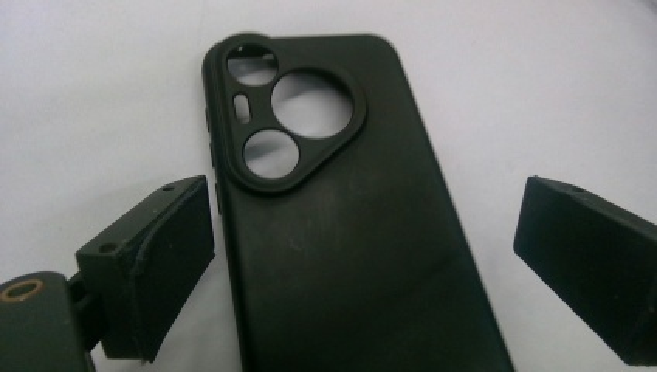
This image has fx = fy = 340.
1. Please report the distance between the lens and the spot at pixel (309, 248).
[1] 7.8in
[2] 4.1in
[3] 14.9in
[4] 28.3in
[2] 4.1in
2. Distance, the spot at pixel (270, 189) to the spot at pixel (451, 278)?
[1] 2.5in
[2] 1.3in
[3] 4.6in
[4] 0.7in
[1] 2.5in
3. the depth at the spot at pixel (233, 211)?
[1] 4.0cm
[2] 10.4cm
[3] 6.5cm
[2] 10.4cm
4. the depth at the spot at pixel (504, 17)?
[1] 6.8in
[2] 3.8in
[1] 6.8in
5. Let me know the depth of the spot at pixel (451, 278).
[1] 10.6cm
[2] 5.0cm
[1] 10.6cm
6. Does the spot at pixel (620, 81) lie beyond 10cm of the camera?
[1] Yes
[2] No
[1] Yes
